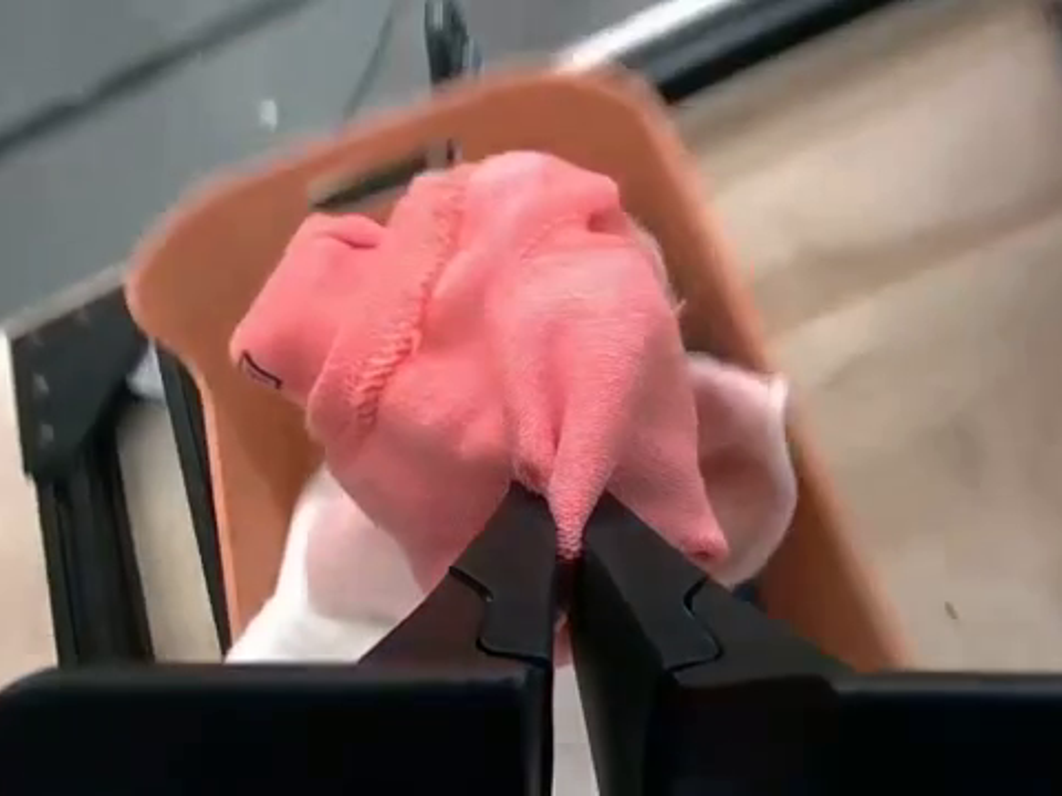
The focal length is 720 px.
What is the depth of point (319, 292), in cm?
14.0
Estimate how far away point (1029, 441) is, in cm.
20.7
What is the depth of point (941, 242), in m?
0.233
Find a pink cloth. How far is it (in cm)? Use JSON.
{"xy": [463, 330], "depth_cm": 11.7}
